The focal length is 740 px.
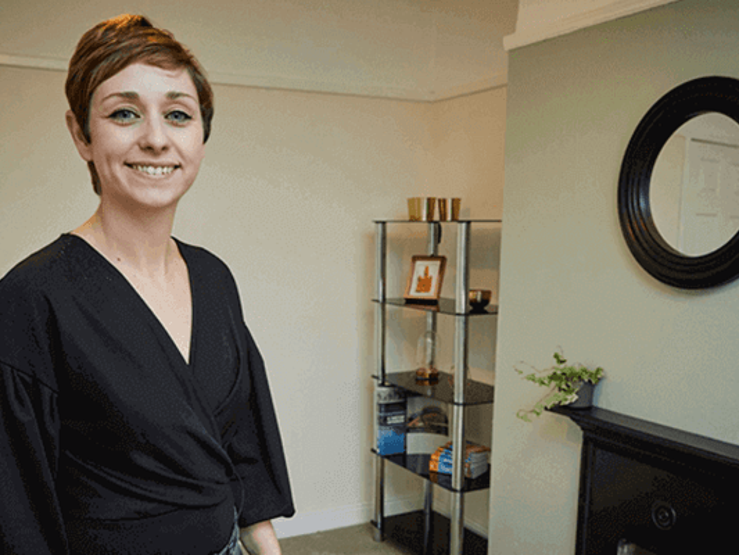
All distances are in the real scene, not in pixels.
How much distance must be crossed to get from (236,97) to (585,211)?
1749 mm

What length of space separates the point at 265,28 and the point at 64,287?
2732mm

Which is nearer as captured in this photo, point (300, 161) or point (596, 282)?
point (596, 282)

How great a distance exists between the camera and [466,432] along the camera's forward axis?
3.59 m

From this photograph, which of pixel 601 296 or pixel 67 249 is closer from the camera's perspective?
pixel 67 249

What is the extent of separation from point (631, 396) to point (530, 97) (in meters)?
1.09

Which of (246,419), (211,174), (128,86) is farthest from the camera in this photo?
(211,174)

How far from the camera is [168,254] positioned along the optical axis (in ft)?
3.88

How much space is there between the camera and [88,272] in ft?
3.38

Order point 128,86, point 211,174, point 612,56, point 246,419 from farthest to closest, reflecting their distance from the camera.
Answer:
point 211,174
point 612,56
point 246,419
point 128,86

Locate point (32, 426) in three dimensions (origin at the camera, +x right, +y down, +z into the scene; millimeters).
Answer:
(-427, 189, 936)

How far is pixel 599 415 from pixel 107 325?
172 centimetres

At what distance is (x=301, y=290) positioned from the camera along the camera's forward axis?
366 cm

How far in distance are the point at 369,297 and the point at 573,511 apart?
1657 mm

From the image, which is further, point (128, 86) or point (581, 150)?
point (581, 150)

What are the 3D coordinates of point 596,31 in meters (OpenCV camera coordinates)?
(0.72, -0.79, 2.39)

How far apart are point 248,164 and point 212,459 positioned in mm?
2535

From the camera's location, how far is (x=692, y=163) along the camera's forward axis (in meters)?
2.09

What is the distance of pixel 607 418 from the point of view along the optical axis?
227 centimetres

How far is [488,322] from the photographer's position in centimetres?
345

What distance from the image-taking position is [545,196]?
2604 mm

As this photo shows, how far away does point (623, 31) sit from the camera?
2.30m

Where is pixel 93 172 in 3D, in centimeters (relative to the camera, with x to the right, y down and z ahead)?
(-41, -15, 109)
